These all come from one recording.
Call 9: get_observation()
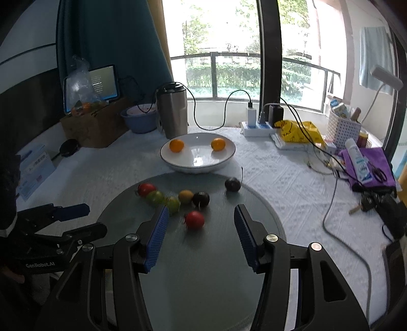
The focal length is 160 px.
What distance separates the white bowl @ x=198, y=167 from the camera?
The white bowl @ x=198, y=167 is at a depth of 29.7 cm.
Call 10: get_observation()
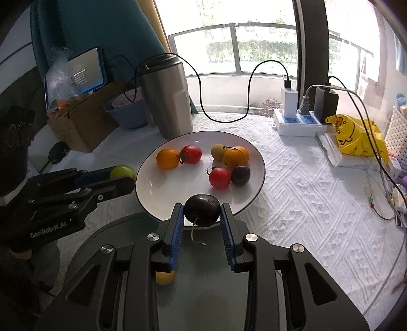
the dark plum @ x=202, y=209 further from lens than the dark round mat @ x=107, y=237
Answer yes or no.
No.
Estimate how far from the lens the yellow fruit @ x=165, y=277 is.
The yellow fruit @ x=165, y=277 has a depth from the camera of 11.9 cm.
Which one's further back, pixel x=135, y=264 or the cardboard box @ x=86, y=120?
Between pixel x=135, y=264 and the cardboard box @ x=86, y=120, the object deeper in the scene is the cardboard box @ x=86, y=120.
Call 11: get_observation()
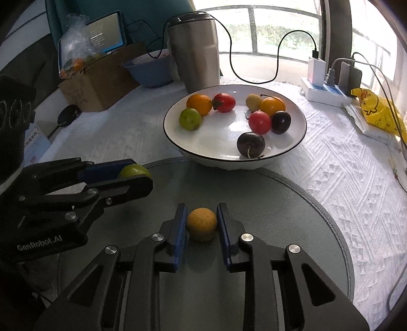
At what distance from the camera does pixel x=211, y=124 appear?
The range from the camera to pixel x=211, y=124 is 20.7 cm.
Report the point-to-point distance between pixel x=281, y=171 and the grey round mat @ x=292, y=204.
As the crow flies, pixel x=281, y=171 to the grey round mat @ x=292, y=204 is 3.8 cm.
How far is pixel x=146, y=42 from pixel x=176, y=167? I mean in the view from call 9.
The distance separating pixel x=146, y=42 and pixel x=176, y=167 is roughly 43.2 cm.
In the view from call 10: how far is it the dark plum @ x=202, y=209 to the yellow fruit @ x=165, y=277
Straight-line distance, the dark plum @ x=202, y=209 to the yellow fruit @ x=165, y=277: 8.3 cm.
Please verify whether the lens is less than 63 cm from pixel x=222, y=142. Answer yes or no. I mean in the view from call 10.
Yes.
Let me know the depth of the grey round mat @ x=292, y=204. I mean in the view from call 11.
The grey round mat @ x=292, y=204 sits 12.2 cm from the camera.
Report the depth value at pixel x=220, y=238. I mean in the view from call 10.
The depth of pixel x=220, y=238 is 16.1 cm.
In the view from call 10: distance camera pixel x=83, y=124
The depth at pixel x=83, y=124 is 31.1 cm.
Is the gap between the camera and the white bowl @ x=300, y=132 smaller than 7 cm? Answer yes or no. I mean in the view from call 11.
No.
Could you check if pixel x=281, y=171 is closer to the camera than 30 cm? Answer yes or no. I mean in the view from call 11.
Yes.
